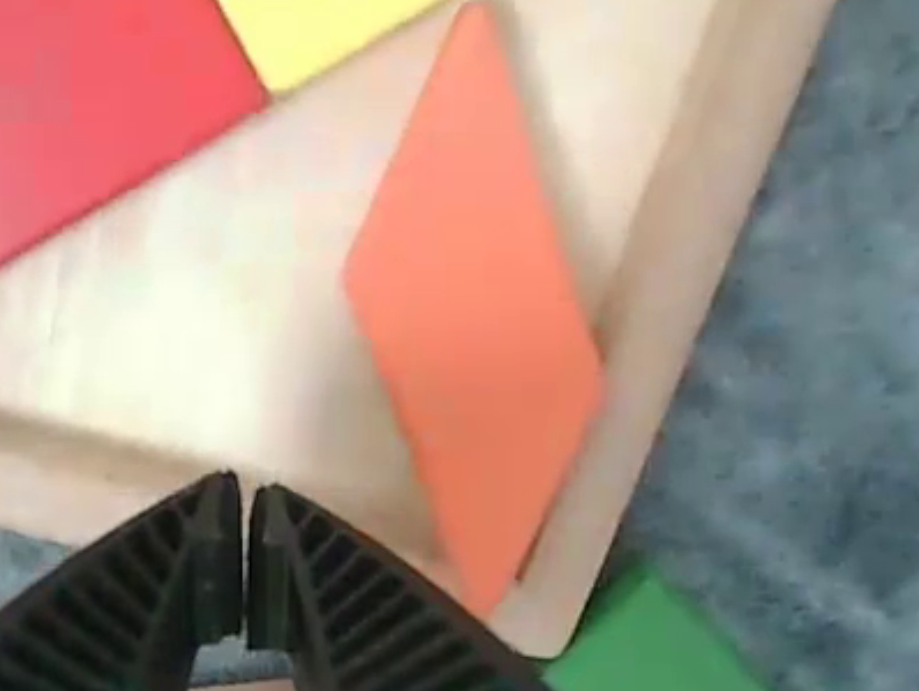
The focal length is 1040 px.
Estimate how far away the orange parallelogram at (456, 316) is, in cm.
12.6
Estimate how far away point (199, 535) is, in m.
0.108
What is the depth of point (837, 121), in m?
0.130
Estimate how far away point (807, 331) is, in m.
0.137
